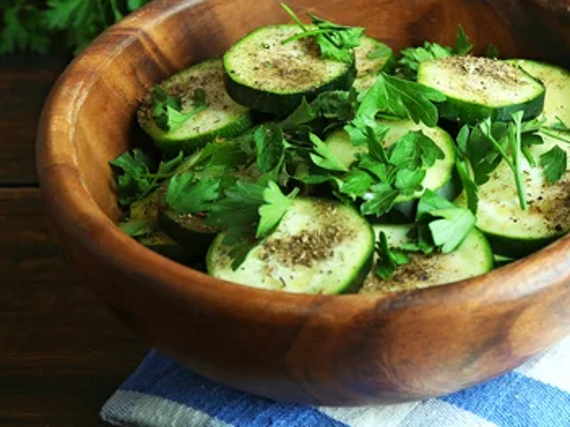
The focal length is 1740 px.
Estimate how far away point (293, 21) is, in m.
0.768
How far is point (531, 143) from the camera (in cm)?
68.4
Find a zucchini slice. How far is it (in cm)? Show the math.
Location: (304, 252)
Edges: (207, 270), (374, 237)
Size in pixels = sqrt((374 - 207)^2 + (270 - 237)^2) = 170 px
Actual size ≈ 6.2 cm
Distance = focal length * actual size / size in pixels = 1740 * 6.2 / 170 = 63.5 cm
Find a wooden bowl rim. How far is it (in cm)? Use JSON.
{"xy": [281, 302], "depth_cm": 58.8}
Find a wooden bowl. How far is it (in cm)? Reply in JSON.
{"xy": [354, 322], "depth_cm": 58.6}
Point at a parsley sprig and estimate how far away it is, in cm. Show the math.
Location: (328, 36)
Edges: (281, 7), (353, 47)
Size in pixels = sqrt((353 - 281)^2 + (47 - 7)^2) = 82 px
Actual size ≈ 3.4 cm
Distance = focal length * actual size / size in pixels = 1740 * 3.4 / 82 = 72.1 cm
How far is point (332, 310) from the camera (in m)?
0.586
